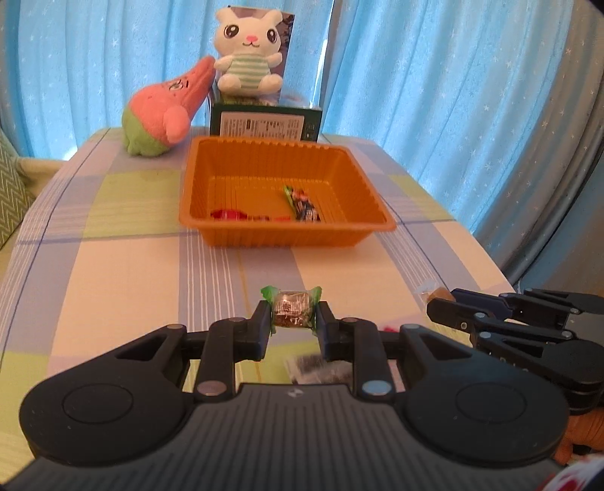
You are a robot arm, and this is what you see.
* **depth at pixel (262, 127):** 470 mm
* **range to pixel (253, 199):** 432 mm
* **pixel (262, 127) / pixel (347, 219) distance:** 220 mm
